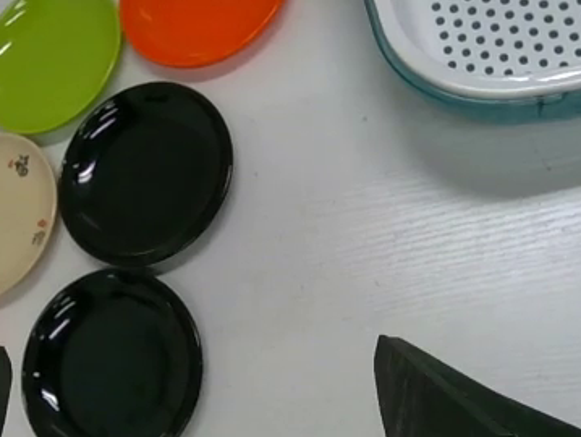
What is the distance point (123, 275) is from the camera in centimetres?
46.8

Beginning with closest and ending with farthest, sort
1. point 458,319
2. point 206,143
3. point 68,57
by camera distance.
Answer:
1. point 458,319
2. point 206,143
3. point 68,57

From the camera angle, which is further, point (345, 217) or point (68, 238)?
point (68, 238)

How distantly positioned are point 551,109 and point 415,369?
0.308 metres

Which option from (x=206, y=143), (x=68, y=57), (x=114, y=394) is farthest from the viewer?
(x=68, y=57)

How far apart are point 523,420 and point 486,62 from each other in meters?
0.396

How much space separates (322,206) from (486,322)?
13.3 cm

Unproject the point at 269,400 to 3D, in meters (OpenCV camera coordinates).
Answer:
(-0.014, 0.123, 0.425)

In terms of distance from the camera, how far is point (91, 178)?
512 mm

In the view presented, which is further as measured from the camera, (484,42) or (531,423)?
(484,42)

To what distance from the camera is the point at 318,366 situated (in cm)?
42.4

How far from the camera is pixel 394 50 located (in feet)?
1.258

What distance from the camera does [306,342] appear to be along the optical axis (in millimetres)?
431

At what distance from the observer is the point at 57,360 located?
46.7 centimetres

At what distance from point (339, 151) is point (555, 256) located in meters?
0.157

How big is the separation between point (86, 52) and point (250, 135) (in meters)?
0.178

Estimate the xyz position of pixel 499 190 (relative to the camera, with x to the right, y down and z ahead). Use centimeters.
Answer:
(13.3, -1.7, 43.2)

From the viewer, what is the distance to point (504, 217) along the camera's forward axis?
0.426 meters

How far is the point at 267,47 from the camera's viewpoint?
51.1 centimetres

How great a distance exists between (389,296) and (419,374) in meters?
0.310

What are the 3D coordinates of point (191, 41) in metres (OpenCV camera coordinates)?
(-0.081, -0.143, 0.525)

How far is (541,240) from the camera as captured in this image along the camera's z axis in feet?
1.364
